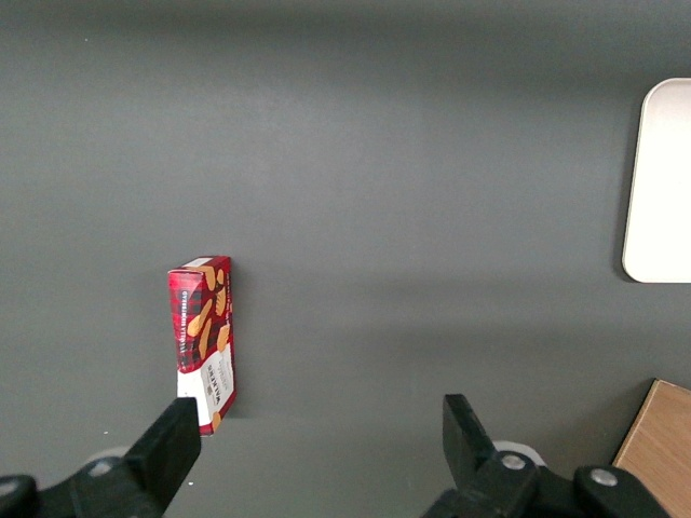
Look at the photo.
camera-to-pixel [629, 242] distance: 54.2 cm.
pixel [259, 278] z-depth: 54.8 cm.
pixel [325, 419] depth: 58.1 cm.
pixel [645, 282] camera depth: 55.6 cm.
depth at pixel [587, 96]: 51.5 cm.
estimated depth of pixel [647, 32]: 50.5 cm.
